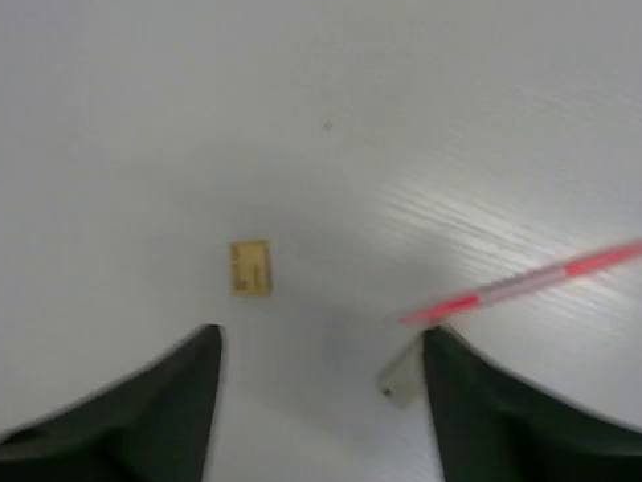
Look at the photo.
Question: How far away from the viewer does the spot at 510,262 sit? Roughly is fine. Tell me briefly.
Answer: The spot at 510,262 lies at roughly 11 inches from the camera.

Question: From the viewpoint of this shot, is the spot at 523,156 under 21 inches away?
Answer: yes

Question: What's the distance to the spot at 514,421 from the camera position? Roughly is fine. Tell me briefly.
Answer: The camera is separated from the spot at 514,421 by 3 inches.

Question: How far into the scene is the spot at 144,249, counting from the camera? Roughly is fine. Tell me briefly.
Answer: The camera sees the spot at 144,249 at a depth of 13 inches.

Question: Checking: how far is the spot at 385,201 from my camera right now? Roughly is fine. Tell me briefly.
Answer: From the viewpoint of this photo, the spot at 385,201 is 12 inches away.

Question: How far is the spot at 204,321 from me, looking through this camera? Roughly is fine. Tell me briefly.
Answer: The camera is separated from the spot at 204,321 by 13 inches.

Question: How far from the camera would you say the spot at 5,155 is? Roughly is fine. Tell me briefly.
Answer: Measured from the camera, the spot at 5,155 is 14 inches away.

